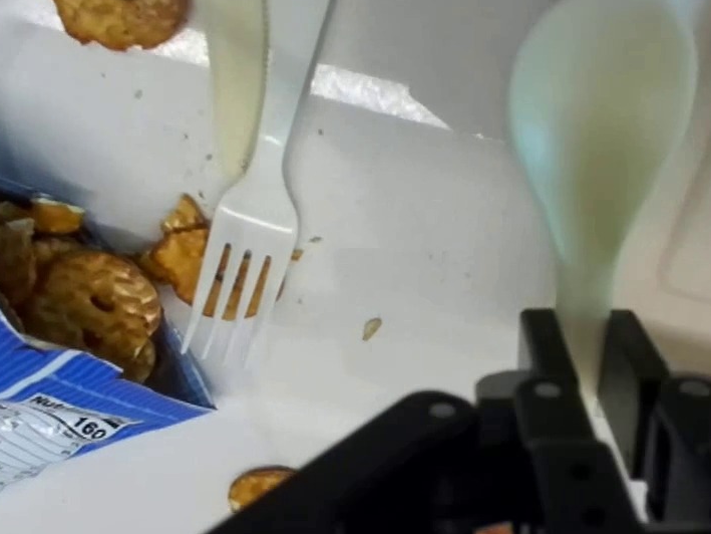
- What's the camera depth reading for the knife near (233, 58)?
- 22.2 centimetres
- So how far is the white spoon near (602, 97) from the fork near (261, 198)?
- 12.1 centimetres
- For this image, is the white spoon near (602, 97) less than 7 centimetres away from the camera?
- No
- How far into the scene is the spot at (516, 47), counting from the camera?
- 20.7 centimetres
